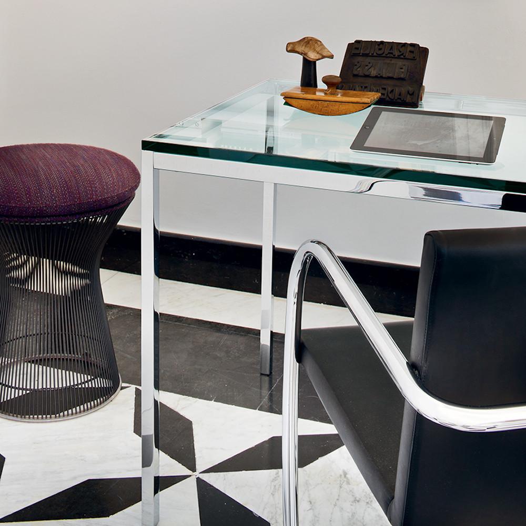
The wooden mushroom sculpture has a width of 0.10 meters.
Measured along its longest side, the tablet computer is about 0.25 meters.
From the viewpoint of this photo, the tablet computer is 2.03 meters away.
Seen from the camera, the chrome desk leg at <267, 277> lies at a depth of 2.59 meters.
